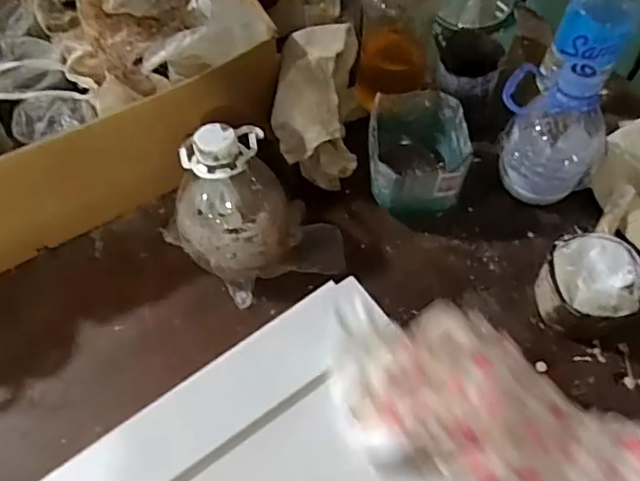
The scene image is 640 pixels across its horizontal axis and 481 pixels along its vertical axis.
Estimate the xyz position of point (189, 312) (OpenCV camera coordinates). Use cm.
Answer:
(-10.6, 5.8, 46.5)

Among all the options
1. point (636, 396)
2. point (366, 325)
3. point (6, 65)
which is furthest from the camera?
point (6, 65)

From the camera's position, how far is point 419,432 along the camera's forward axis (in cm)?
31.4

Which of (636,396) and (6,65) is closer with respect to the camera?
(636,396)

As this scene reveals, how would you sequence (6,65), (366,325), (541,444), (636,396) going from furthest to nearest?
1. (6,65)
2. (636,396)
3. (366,325)
4. (541,444)

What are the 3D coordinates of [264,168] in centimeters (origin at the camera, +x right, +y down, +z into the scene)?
(-4.3, -5.6, 44.6)

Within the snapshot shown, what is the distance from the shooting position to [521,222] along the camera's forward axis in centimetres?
51.3

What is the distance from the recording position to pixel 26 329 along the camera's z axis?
459mm

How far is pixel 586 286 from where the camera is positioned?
42.2 cm

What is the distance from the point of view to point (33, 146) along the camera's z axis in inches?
17.47

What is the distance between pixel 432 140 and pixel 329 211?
12.1 cm

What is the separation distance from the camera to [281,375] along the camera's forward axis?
1.186 feet

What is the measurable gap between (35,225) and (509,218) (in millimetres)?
411

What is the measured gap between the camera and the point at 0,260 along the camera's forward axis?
1.570 feet

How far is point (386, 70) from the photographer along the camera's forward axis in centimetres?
53.6

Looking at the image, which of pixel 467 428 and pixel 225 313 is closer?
pixel 467 428

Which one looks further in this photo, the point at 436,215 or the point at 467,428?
the point at 436,215

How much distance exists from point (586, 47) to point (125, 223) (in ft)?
1.458

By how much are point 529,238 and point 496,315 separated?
0.267ft

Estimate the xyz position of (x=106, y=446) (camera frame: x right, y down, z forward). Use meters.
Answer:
(-0.128, 0.124, 0.347)

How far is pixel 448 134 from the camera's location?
523mm

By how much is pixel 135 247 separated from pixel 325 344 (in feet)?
0.730

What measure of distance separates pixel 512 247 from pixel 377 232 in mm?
117
